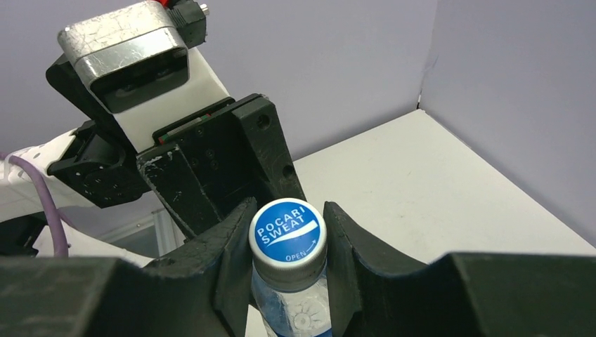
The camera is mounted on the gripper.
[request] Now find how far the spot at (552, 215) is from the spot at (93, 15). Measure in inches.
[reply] 38 inches.
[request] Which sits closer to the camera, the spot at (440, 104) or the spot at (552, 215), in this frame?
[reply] The spot at (552, 215).
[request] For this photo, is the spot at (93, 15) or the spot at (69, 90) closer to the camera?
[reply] The spot at (69, 90).
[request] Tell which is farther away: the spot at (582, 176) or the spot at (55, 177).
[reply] The spot at (582, 176).
